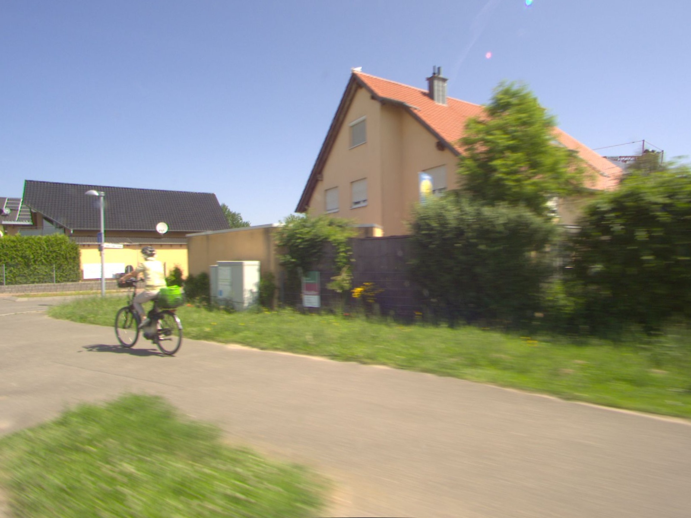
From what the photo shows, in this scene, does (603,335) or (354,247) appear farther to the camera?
(354,247)

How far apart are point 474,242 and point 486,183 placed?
5.46ft

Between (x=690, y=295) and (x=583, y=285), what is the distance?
1.64 metres

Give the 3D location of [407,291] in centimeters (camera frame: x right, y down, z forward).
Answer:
(158, 78, 1067)

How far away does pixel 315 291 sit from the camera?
1222 centimetres

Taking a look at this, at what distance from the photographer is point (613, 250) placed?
7670 mm

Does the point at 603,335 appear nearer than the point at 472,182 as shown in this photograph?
Yes

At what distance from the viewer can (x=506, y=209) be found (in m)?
9.43

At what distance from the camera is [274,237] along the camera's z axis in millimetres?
12821

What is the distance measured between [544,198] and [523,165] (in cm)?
84

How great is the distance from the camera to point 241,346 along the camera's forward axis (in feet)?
26.0

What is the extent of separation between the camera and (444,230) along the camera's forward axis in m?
9.52

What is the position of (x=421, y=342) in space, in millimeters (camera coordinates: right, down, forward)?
(1420, 1494, 7850)

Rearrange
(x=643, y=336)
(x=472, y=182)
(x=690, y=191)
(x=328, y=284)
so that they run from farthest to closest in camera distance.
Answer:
(x=328, y=284)
(x=472, y=182)
(x=690, y=191)
(x=643, y=336)

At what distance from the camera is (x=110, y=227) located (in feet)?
115

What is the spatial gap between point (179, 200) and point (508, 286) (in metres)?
38.3

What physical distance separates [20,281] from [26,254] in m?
1.86

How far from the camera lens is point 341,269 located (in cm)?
1164

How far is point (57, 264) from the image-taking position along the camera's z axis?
28.7 m

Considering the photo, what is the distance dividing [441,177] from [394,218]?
2.76m

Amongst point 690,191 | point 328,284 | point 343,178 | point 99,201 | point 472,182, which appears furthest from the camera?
point 99,201

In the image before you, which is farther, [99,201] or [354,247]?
[99,201]

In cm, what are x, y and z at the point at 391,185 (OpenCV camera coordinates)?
(201, -305, 1843)
